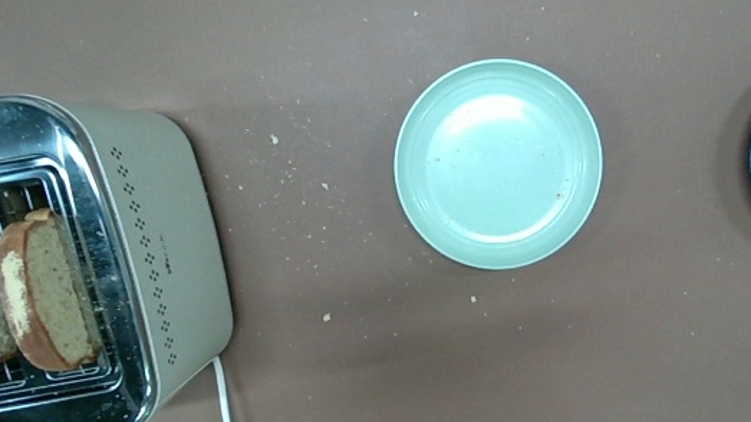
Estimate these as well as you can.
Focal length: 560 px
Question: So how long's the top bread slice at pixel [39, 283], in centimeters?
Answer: 9.7 centimeters

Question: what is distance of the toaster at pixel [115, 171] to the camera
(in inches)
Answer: 15.1 inches

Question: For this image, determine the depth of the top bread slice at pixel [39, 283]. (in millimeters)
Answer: 338 millimeters

